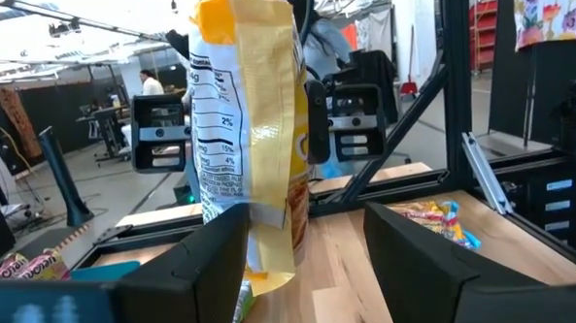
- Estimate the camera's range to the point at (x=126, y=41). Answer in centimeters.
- 483.9 centimetres
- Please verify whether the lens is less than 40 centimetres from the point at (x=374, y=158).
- Yes
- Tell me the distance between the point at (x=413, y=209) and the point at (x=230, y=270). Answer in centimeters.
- 47.9 centimetres
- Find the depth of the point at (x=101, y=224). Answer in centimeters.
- 298.3 centimetres
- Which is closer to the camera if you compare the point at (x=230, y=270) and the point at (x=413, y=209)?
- The point at (x=230, y=270)
